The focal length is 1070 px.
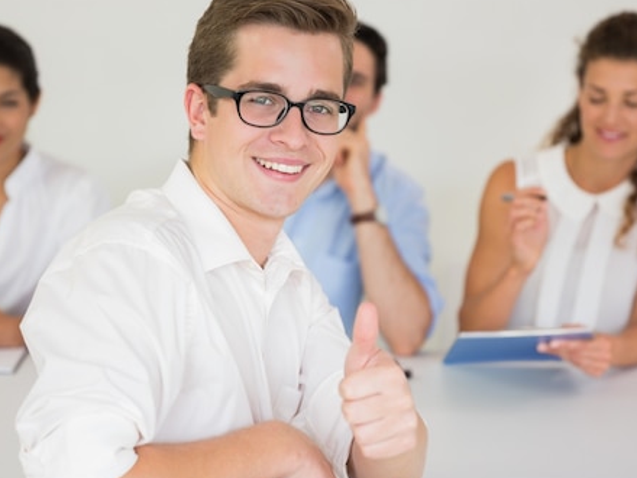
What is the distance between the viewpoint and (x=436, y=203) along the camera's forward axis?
12.6 ft

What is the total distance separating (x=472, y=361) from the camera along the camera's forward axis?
7.62 feet

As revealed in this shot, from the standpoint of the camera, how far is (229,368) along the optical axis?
4.27ft

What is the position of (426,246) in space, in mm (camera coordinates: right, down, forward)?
(292, 22, 2915)

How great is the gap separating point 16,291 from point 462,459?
163cm

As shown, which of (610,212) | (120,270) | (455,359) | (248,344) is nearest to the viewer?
(120,270)

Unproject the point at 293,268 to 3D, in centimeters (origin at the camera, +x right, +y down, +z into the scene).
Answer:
(-4, 4, 149)

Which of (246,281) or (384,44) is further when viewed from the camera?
(384,44)

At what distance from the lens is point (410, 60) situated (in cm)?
376

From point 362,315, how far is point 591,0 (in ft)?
9.44

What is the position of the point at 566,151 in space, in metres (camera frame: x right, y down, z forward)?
(0.65, -0.23, 2.83)

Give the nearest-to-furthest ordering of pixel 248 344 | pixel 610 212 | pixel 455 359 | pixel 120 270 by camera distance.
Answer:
pixel 120 270
pixel 248 344
pixel 455 359
pixel 610 212

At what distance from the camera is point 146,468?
43.8 inches

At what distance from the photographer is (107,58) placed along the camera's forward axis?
3.75 meters

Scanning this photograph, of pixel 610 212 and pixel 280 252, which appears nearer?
pixel 280 252

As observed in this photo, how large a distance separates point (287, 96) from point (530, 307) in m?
1.59

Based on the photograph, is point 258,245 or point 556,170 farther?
point 556,170

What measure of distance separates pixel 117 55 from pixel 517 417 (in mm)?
2290

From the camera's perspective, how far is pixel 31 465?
1.08 meters

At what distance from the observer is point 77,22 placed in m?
3.73

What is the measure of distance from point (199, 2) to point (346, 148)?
1135mm

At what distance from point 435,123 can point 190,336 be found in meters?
2.67

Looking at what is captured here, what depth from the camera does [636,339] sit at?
7.94 ft
